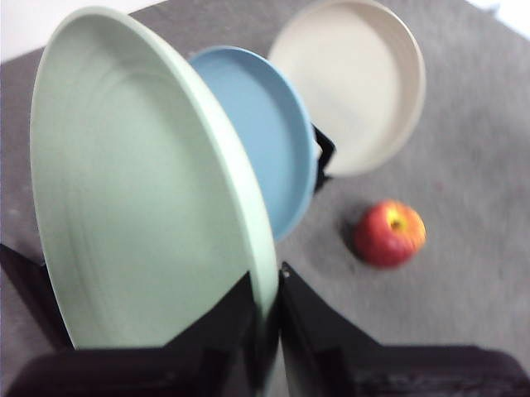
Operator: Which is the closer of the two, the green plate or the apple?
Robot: The nearer one is the green plate.
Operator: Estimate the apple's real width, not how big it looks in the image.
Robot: 7.8 cm, roughly.
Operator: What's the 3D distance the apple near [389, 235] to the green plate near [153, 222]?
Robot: Around 28.1 cm, point to point.
